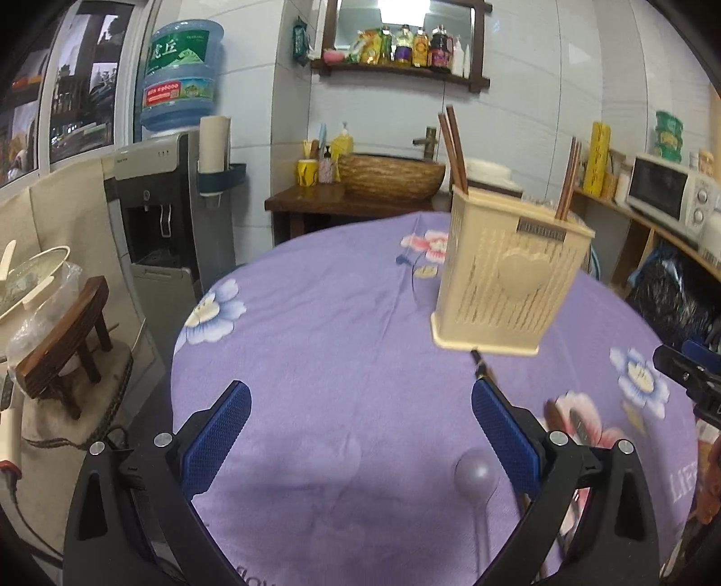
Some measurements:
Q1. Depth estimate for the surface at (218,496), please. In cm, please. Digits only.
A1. 13.2

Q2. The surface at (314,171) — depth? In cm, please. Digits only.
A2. 102.3

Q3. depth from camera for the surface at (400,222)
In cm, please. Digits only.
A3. 59.6

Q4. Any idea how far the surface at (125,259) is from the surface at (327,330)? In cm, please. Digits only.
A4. 91.4

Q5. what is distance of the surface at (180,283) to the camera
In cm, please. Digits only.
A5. 73.9

